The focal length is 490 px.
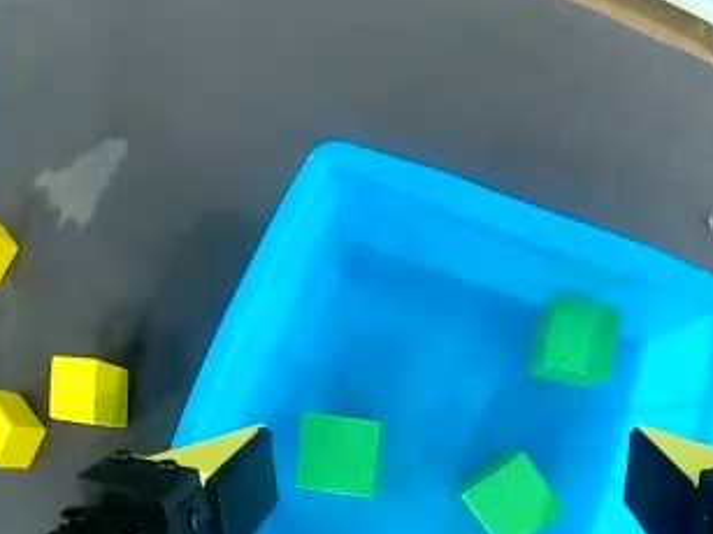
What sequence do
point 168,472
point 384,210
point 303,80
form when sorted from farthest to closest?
point 303,80 → point 384,210 → point 168,472

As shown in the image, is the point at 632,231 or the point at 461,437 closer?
the point at 461,437

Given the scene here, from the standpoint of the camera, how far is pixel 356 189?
0.178 metres

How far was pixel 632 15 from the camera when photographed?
1154 millimetres

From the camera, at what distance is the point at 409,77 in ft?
0.877

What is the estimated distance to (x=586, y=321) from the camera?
0.173 metres

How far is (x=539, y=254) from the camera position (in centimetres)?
16.1

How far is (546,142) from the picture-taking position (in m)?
0.242

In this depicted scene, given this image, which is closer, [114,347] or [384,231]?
[384,231]

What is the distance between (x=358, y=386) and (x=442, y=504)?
62 millimetres

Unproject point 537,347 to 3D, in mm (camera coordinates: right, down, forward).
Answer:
(72, 33, 187)

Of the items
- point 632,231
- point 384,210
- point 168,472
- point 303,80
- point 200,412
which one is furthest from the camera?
point 303,80

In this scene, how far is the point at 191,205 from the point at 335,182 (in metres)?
0.115

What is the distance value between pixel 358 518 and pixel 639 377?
0.453ft

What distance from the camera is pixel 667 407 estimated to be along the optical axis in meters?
0.154

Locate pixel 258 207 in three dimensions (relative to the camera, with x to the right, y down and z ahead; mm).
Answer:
(-51, -30, 251)

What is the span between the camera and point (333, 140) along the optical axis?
0.259m

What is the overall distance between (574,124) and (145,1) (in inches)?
13.40

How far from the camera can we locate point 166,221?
257 mm

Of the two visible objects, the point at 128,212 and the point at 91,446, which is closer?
the point at 91,446

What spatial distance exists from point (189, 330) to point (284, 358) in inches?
2.34

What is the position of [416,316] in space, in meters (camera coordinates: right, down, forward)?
(0.026, 0.022, 0.214)

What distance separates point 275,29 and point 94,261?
18.2 cm
